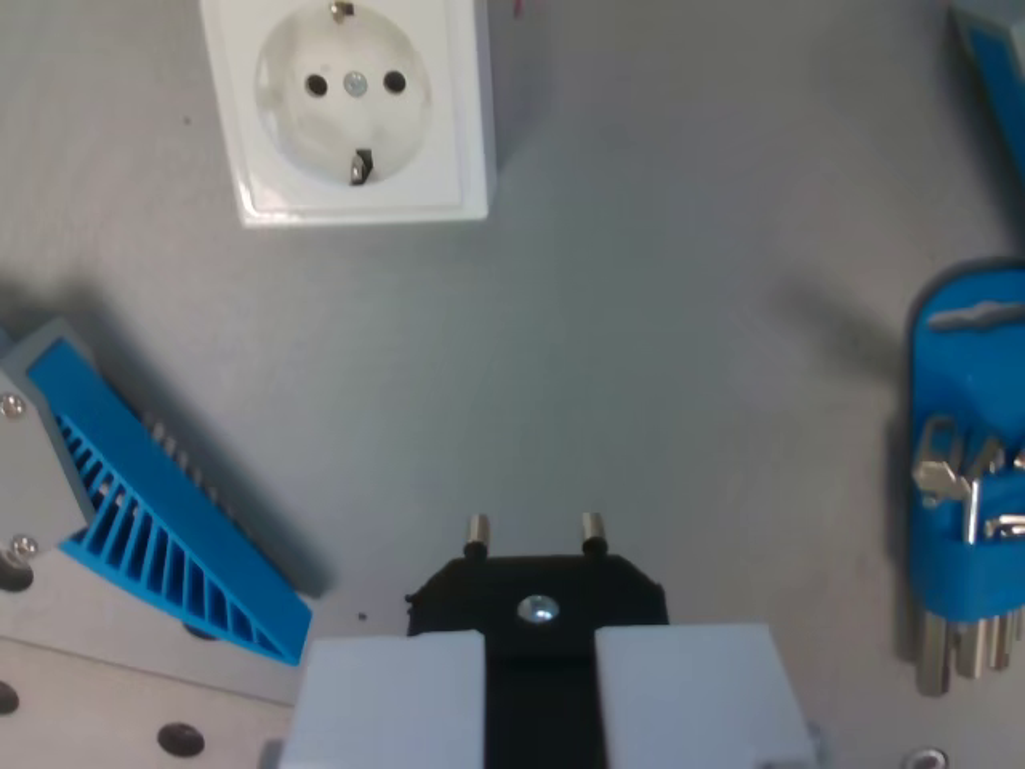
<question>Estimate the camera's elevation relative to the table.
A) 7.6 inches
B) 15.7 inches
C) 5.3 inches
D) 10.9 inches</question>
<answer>D</answer>
